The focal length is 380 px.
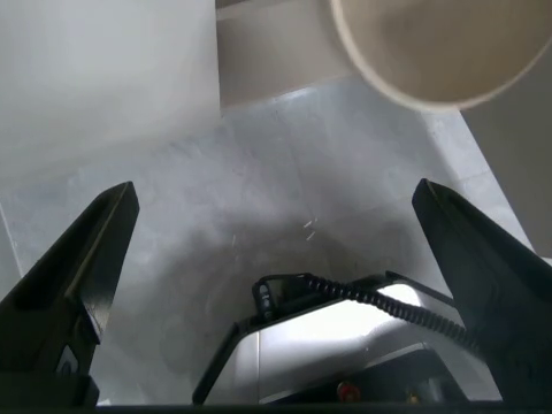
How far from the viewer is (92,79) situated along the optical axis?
0.319 metres

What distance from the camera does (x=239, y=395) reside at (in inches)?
18.70

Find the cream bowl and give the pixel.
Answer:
(439, 46)

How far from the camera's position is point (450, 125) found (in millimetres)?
775

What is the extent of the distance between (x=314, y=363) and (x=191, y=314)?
30.0 cm

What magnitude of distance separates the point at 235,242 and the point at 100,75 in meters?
0.440

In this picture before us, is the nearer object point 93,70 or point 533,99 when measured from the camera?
point 93,70

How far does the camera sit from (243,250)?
71.2 cm

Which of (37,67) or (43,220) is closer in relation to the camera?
(37,67)

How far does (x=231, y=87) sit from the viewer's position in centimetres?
60.9

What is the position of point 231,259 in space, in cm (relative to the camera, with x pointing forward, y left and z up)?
(70.9, 8.5, -10.0)

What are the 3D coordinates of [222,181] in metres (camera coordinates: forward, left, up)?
(0.700, 0.101, 0.048)

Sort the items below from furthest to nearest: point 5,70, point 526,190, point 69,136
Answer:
point 526,190 > point 69,136 > point 5,70

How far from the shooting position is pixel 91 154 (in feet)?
1.870

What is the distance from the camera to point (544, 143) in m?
0.549

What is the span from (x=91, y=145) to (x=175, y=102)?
166mm

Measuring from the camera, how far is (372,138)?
2.456ft

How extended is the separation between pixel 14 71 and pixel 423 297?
1.671 feet
